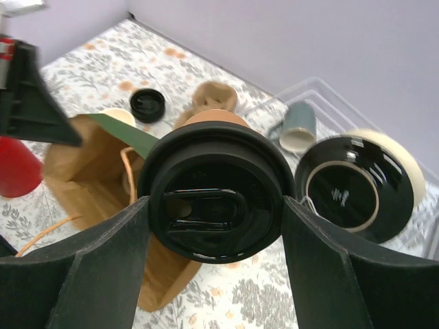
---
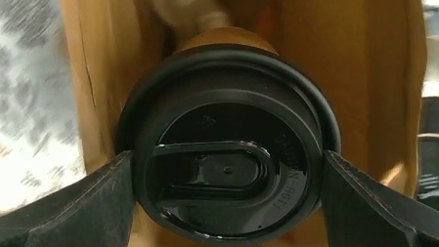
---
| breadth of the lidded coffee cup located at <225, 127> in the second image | 3 inches |
